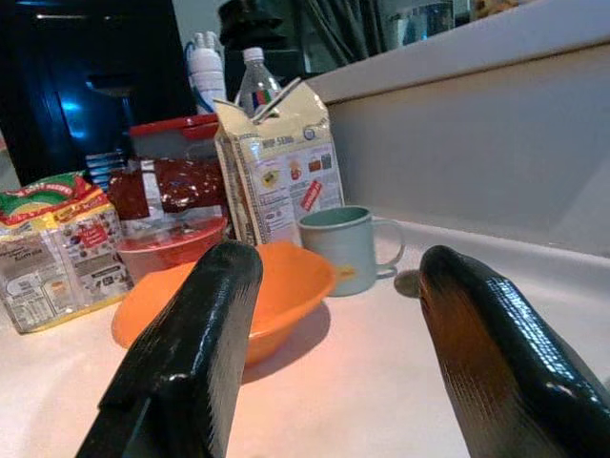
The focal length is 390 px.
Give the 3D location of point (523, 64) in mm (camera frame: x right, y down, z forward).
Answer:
(186, -142, 334)

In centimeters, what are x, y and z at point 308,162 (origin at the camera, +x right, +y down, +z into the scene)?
(-0.1, -8.6, 51.2)

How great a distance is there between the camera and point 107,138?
58.4cm

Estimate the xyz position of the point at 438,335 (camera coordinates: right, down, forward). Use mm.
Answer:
(31, 26, 93)

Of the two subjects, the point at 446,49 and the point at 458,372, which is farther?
the point at 446,49

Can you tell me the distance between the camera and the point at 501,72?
0.35 metres

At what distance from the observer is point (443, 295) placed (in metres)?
0.09

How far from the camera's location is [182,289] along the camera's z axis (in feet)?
0.24

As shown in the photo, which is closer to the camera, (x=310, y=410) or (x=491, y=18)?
(x=310, y=410)

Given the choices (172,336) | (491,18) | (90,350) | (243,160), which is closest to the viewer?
(172,336)

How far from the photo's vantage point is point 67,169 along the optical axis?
56.6cm

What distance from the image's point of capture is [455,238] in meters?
0.44

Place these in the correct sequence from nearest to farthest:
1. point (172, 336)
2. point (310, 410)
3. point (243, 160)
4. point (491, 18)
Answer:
1. point (172, 336)
2. point (310, 410)
3. point (491, 18)
4. point (243, 160)

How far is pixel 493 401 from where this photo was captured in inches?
2.63

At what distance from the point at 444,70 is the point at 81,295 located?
47.6 cm

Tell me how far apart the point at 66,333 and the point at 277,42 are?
800mm

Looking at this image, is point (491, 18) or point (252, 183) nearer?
point (491, 18)

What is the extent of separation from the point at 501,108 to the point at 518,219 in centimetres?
10.9

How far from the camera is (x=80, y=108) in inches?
22.15

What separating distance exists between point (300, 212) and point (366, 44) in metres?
0.62

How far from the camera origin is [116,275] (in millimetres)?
488

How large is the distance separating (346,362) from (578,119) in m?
0.27

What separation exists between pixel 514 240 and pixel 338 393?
24.1 cm
